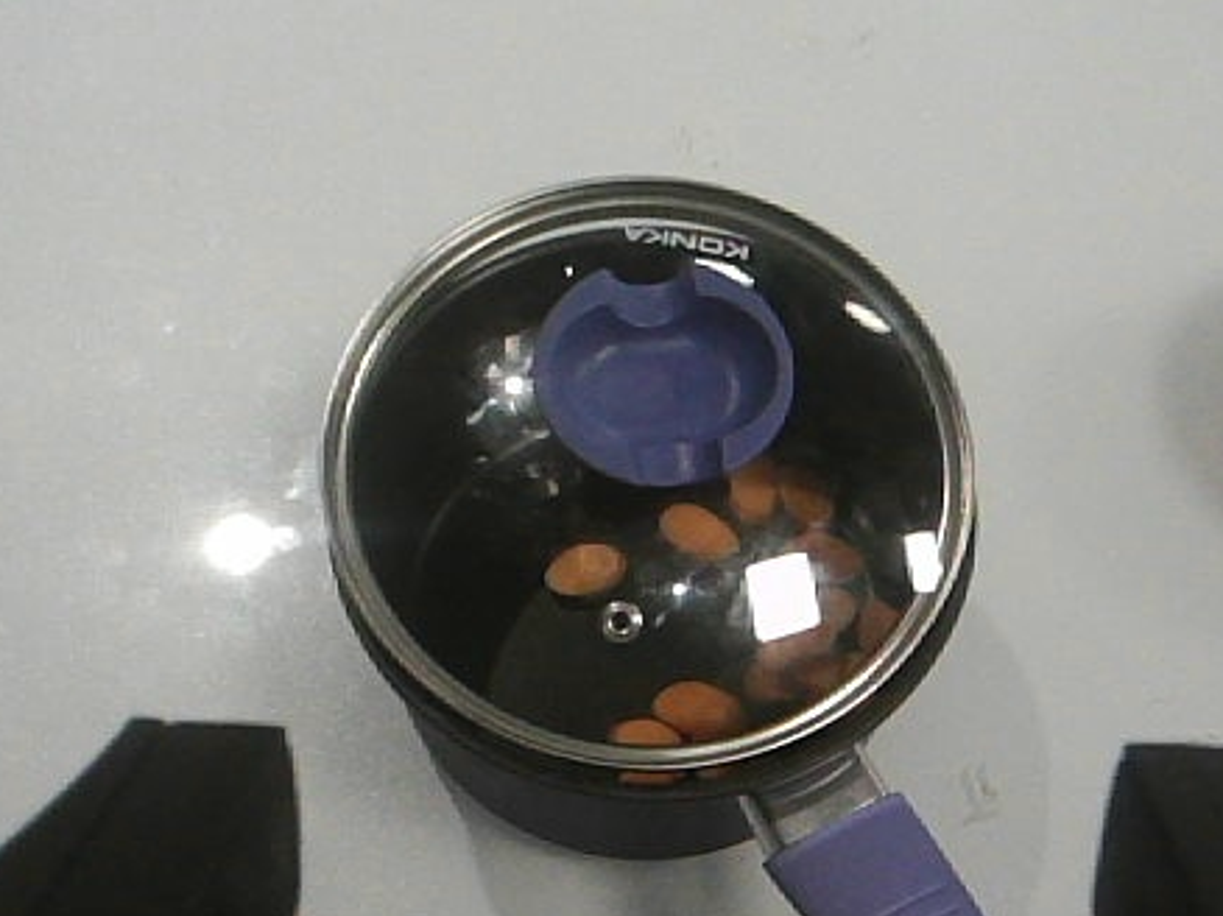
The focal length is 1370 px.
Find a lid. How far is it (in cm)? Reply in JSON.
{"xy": [649, 439], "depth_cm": 31.4}
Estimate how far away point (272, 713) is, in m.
0.419
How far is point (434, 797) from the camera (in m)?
0.411
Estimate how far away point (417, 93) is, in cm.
53.6
